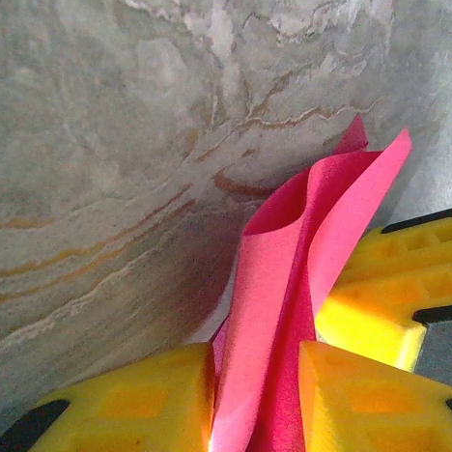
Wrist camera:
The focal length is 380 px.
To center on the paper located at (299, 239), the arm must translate right.
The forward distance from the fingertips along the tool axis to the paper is 1.3 cm.
